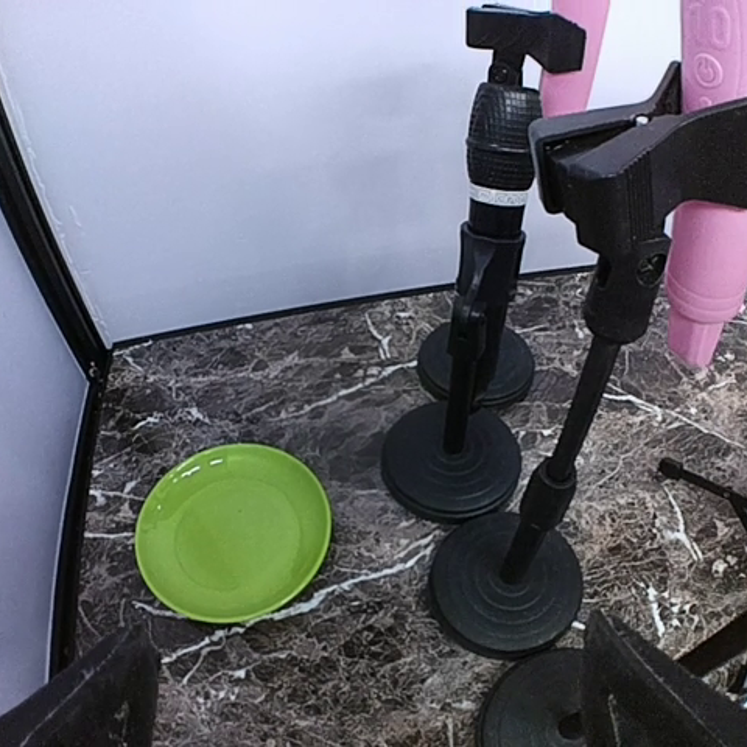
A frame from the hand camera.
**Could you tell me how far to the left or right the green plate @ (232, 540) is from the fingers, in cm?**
That's 9.6 cm to the left.

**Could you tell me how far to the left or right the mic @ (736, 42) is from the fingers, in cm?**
That's 9.3 cm to the right.

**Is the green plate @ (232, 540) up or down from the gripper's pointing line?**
To aim directly at the green plate @ (232, 540), the end effector must shift, in its own frame, down.

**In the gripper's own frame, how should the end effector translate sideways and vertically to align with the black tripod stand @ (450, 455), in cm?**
The alignment correction needed for the black tripod stand @ (450, 455) in gripper coordinates is 6.9 cm to the right and 13.3 cm down.

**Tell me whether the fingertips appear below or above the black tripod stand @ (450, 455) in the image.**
In the image, the fingertips are below the black tripod stand @ (450, 455).

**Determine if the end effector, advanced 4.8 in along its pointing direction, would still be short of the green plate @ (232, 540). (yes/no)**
yes

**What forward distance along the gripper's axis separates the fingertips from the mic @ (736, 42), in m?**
Estimated 0.056 m.

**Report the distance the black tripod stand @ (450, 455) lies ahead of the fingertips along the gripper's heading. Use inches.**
The black tripod stand @ (450, 455) is 11.1 in ahead.

